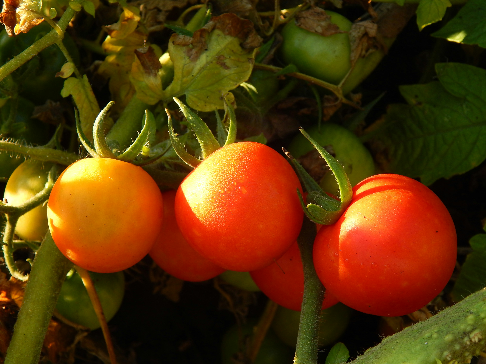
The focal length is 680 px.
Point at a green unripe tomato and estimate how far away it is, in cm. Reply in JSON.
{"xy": [327, 54], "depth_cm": 22.9}
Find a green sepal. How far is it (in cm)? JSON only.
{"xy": [199, 130], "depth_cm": 18.1}
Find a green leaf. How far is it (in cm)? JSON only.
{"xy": [212, 61], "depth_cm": 20.8}
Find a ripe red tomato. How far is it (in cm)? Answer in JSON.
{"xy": [388, 248], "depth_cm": 16.4}
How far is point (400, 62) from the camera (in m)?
0.27
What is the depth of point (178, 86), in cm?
21.1
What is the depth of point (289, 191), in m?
0.17
